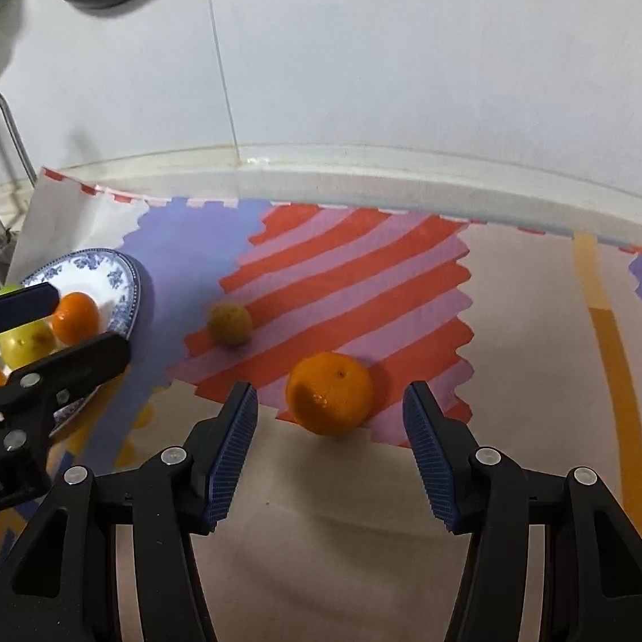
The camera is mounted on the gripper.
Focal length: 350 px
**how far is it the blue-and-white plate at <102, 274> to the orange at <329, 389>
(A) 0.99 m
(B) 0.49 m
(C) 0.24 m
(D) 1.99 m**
C

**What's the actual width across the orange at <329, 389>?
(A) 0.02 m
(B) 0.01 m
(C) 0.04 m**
C

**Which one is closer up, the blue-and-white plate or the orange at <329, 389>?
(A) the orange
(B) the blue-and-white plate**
A

